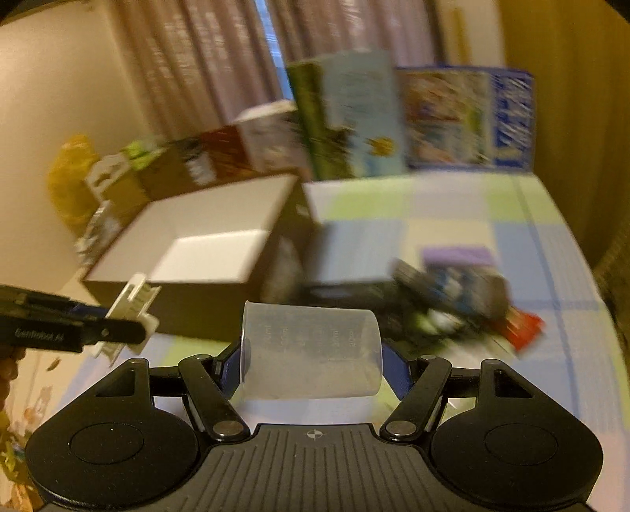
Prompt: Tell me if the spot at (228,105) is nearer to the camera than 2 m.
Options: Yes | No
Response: Yes

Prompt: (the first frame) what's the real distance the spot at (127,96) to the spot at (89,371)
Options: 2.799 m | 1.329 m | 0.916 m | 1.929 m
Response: 1.929 m

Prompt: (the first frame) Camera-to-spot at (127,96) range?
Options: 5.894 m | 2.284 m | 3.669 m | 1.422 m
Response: 1.422 m

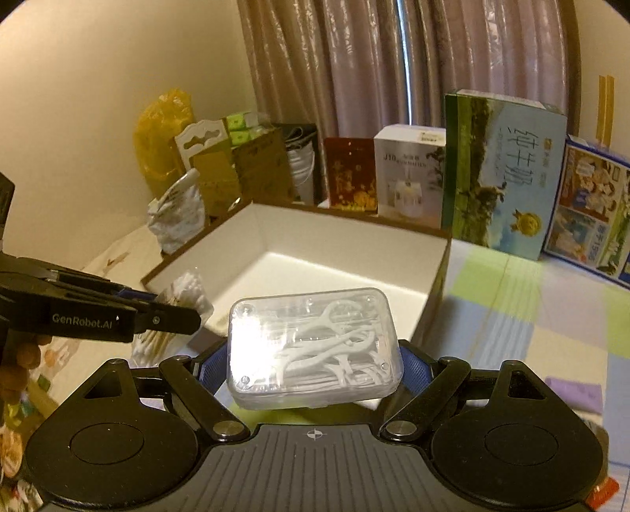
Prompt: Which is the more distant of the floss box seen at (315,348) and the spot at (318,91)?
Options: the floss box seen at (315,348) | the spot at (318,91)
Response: the spot at (318,91)

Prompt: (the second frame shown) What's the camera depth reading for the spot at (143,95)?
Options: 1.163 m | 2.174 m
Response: 1.163 m

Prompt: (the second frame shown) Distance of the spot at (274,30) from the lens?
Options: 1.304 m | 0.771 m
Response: 1.304 m

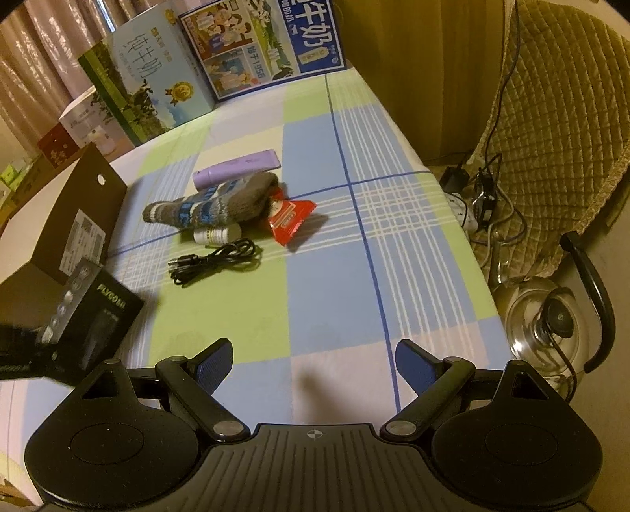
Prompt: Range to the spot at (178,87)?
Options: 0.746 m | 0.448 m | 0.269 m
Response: 0.448 m

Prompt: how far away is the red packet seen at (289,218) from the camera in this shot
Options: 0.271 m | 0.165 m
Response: 0.271 m

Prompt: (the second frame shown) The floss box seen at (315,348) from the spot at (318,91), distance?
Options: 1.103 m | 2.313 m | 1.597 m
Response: 1.597 m

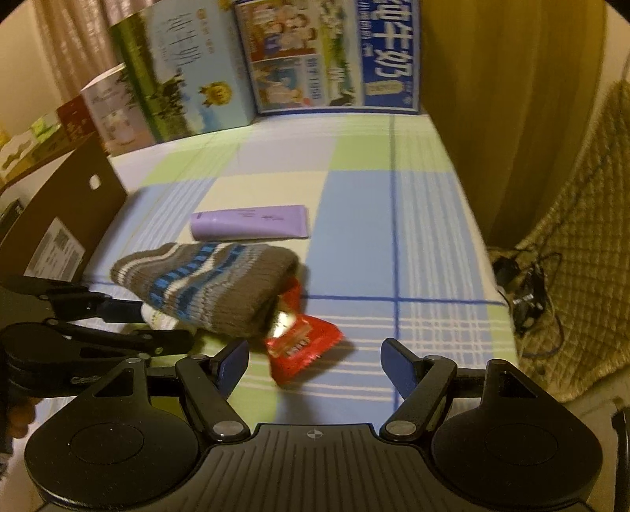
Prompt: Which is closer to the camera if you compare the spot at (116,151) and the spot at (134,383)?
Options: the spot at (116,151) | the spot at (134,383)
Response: the spot at (134,383)

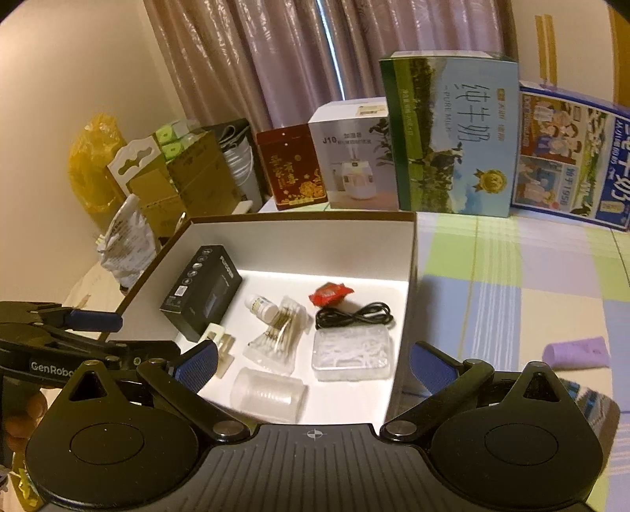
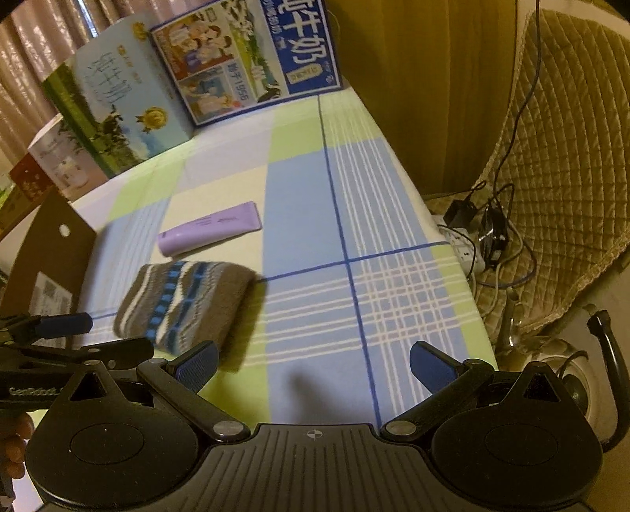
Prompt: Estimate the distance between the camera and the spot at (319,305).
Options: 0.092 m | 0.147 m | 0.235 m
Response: 0.235 m

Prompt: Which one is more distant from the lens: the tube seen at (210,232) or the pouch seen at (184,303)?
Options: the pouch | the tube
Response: the tube

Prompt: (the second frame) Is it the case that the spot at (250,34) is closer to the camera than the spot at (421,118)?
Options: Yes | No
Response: No

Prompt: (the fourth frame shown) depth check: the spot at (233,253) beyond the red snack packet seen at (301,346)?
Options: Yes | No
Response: Yes

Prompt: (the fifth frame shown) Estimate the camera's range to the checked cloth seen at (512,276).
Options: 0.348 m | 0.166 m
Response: 0.348 m

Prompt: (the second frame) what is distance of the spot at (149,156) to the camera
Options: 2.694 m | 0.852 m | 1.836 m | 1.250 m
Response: 1.250 m

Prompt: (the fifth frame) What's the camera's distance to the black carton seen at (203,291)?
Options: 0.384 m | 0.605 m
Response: 0.384 m

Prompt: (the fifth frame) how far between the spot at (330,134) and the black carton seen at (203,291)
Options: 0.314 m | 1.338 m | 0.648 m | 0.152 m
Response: 0.314 m

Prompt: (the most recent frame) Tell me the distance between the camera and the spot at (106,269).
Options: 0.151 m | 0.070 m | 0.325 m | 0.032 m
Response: 0.325 m

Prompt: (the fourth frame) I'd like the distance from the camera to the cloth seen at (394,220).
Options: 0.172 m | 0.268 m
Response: 0.268 m

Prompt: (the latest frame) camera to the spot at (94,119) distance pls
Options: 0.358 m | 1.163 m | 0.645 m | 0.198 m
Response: 0.358 m

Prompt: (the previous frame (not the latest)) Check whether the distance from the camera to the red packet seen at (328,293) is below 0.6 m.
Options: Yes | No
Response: Yes

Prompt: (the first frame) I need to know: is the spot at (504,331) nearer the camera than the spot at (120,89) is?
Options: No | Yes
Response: Yes

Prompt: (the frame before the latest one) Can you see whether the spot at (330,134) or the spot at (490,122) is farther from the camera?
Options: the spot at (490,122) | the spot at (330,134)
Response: the spot at (330,134)

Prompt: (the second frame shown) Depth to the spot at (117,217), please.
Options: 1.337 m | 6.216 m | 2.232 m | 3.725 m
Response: 1.337 m

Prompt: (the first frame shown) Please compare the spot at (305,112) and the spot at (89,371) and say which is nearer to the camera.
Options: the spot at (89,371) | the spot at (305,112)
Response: the spot at (89,371)

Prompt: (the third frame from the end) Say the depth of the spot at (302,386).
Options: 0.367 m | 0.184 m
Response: 0.184 m

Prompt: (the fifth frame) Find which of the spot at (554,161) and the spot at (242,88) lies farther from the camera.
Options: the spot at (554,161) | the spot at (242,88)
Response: the spot at (242,88)

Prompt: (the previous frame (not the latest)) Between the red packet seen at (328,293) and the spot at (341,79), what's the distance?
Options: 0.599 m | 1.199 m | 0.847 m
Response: 1.199 m

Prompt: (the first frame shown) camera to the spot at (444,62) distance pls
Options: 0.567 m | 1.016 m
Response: 1.016 m

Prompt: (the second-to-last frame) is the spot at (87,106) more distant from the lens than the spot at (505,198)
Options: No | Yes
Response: Yes

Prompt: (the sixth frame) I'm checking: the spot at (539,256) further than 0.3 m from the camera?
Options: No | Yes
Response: Yes

